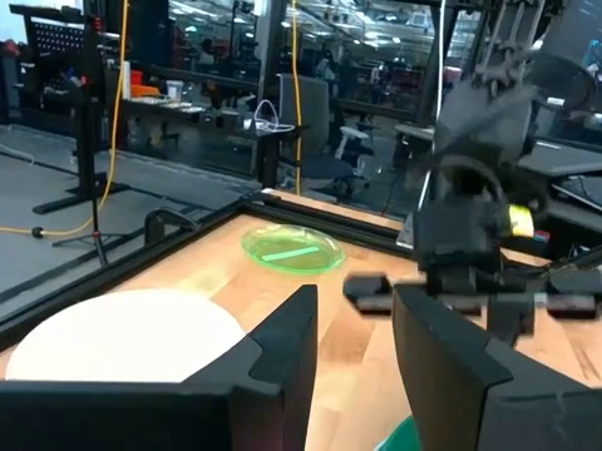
camera to the surface at [591, 405] distance pls
Roughly is fine. Write numbers in words.
four centimetres
Is the surface at [44, 226] less than 150 centimetres away from where the picture was taken? Return a boolean.
false
Tell me how far into the scene the surface at [517, 87] sits, measured from the camera. Roughly is fine. Write numbers in words.
twenty-nine centimetres
What depth does the camera see the surface at [97, 70] at? Roughly is fine. Write numbers in words.
two hundred sixteen centimetres
